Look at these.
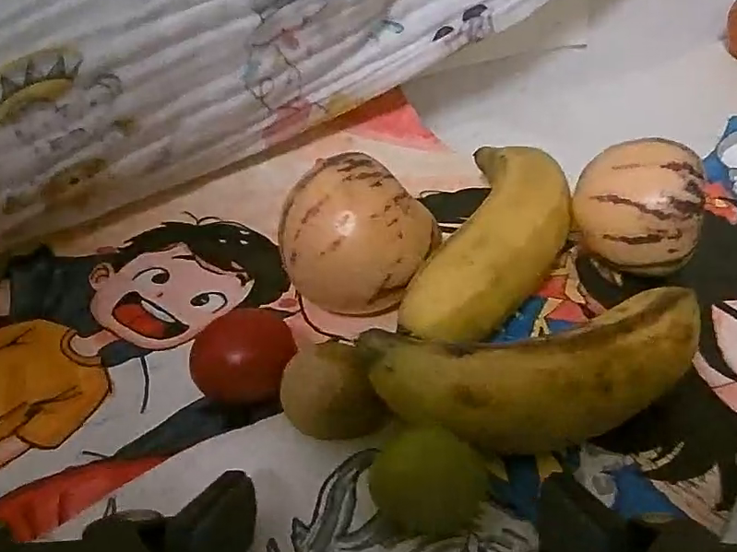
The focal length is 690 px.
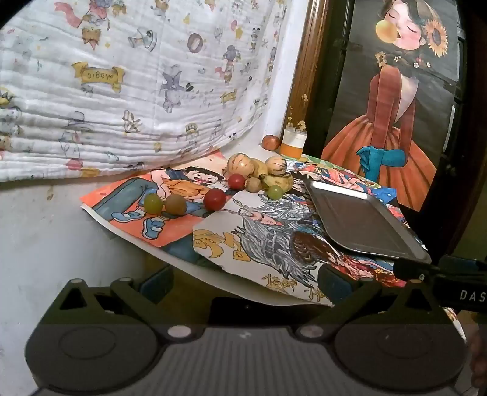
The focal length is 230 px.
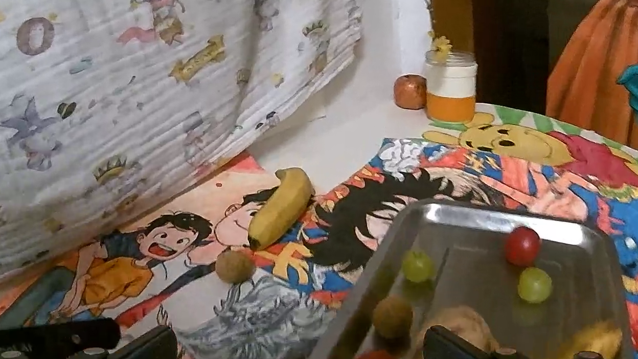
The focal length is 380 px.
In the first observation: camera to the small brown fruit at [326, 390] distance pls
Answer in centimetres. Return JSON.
{"value_cm": 17.7}
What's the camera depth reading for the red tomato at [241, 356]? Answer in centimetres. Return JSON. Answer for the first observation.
{"value_cm": 19.1}
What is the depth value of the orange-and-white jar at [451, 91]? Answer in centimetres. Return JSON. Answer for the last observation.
{"value_cm": 50.5}
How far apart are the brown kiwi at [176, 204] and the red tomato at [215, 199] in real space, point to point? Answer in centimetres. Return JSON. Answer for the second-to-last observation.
{"value_cm": 5.3}
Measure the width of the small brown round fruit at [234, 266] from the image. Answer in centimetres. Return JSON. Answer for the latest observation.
{"value_cm": 3.1}
